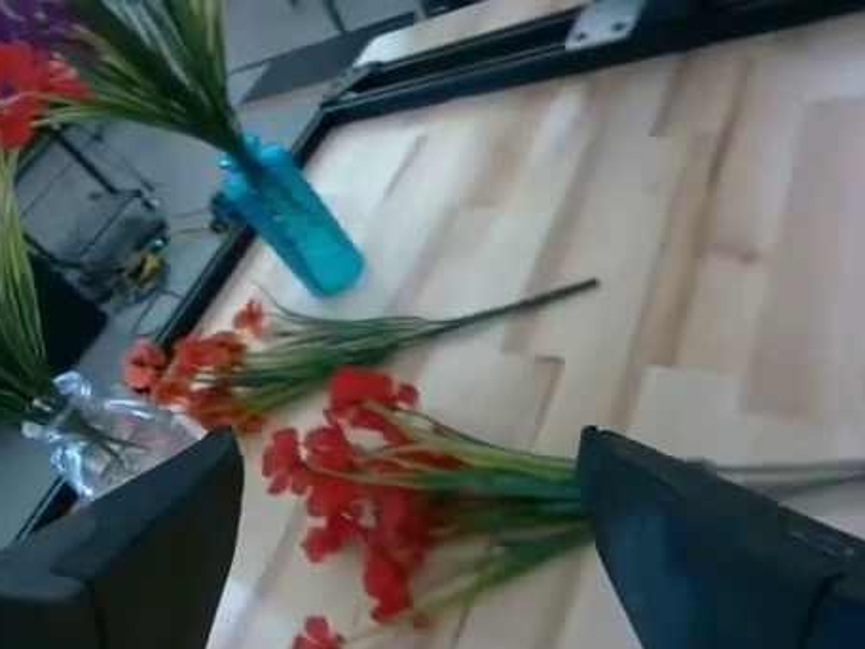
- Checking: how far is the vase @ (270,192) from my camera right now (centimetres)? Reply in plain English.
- The distance from the camera to the vase @ (270,192) is 42.8 centimetres.
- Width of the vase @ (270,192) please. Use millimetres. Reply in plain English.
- The estimated width of the vase @ (270,192) is 50 millimetres.
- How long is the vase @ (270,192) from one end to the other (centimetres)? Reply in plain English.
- The estimated length of the vase @ (270,192) is 12.2 centimetres.
